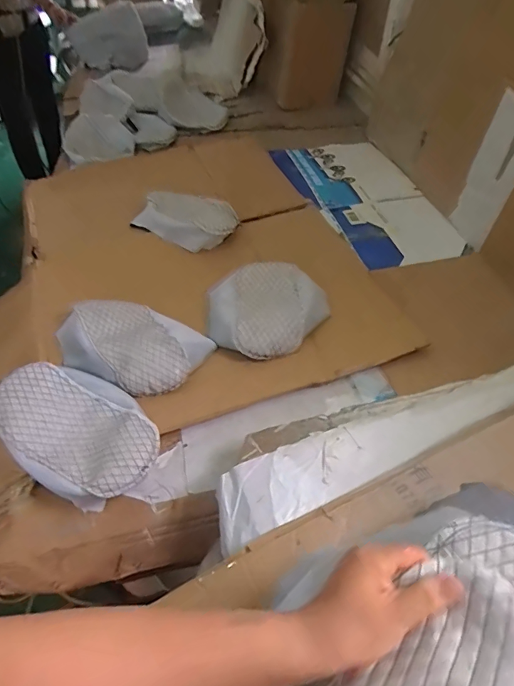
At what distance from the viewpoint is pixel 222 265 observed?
4.908 ft

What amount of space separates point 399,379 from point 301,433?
0.877ft

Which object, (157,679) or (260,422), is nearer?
(157,679)

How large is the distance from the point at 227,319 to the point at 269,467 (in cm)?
36.3

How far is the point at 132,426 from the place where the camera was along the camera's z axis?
0.769 metres

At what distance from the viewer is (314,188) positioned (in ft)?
4.701

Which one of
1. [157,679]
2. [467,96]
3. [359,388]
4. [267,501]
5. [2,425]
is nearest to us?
[157,679]

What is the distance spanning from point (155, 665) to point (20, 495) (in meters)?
0.585

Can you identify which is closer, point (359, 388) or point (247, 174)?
point (359, 388)

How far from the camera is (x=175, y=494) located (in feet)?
2.539

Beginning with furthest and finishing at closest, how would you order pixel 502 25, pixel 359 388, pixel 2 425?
pixel 502 25, pixel 359 388, pixel 2 425

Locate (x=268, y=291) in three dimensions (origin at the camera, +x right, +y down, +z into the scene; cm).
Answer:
(2.5, -11.1, 96.4)

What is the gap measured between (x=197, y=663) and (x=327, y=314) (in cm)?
78.8

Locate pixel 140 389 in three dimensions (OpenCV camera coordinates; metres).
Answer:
(-0.224, 0.090, 0.850)

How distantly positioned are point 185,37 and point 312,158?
1.320 meters

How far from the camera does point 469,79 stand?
1.161 m

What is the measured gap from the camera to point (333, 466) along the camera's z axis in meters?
0.689

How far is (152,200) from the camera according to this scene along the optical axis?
51.68 inches

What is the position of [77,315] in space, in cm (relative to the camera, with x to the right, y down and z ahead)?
(-38.6, -5.9, 95.1)

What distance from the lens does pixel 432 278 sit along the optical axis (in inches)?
44.99

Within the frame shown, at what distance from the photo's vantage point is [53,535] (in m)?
0.738

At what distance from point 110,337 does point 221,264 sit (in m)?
0.662

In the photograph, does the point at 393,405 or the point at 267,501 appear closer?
the point at 267,501
